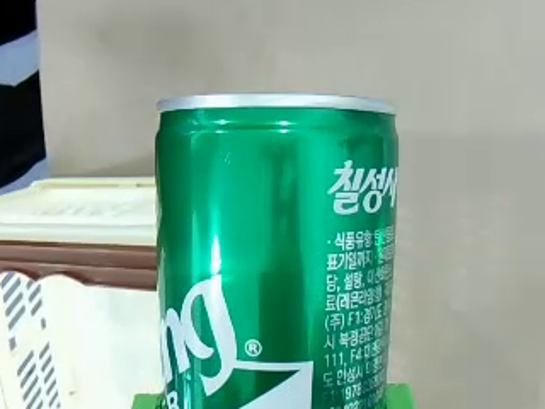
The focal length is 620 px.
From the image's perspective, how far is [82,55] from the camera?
448mm

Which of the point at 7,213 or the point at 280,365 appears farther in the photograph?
the point at 7,213

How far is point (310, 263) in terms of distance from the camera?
10.9cm

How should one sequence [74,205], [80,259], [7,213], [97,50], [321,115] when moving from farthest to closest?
[97,50], [74,205], [7,213], [80,259], [321,115]

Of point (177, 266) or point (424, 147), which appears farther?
point (424, 147)

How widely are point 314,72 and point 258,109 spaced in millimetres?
308

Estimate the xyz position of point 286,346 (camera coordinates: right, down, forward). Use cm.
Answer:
(0.3, 2.6, 11.0)

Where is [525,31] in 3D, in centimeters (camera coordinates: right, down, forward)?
(15.9, -11.2, 36.0)

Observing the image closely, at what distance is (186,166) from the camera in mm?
112

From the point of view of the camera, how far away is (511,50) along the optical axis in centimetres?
36.5

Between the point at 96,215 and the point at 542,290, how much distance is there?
0.950 ft

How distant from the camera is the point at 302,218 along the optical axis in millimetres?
108

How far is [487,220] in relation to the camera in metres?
0.391

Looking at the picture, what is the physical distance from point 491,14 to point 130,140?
26.9 cm

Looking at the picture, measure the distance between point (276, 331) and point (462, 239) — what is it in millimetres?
314

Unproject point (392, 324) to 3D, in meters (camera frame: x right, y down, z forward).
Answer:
(0.085, 0.084, 0.423)

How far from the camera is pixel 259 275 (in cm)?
10.9

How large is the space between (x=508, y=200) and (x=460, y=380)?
0.442ft

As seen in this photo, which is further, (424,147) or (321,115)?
(424,147)

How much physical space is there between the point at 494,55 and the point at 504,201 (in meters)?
0.095

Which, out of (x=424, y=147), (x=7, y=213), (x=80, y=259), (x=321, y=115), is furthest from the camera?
(x=424, y=147)

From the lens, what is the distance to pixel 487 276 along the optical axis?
39.8 cm

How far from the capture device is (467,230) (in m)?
0.396
